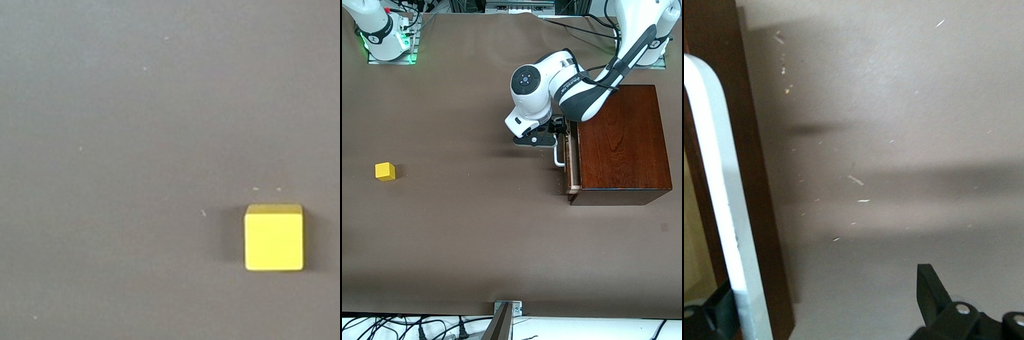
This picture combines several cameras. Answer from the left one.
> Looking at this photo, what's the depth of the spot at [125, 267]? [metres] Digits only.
0.622
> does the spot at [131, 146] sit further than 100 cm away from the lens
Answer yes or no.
No
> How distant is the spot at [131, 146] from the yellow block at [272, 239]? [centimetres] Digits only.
16.1
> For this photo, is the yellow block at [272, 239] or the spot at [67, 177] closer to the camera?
yellow block at [272, 239]
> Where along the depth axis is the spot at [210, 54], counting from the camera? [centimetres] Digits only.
57.8
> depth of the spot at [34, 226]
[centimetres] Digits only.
63.6
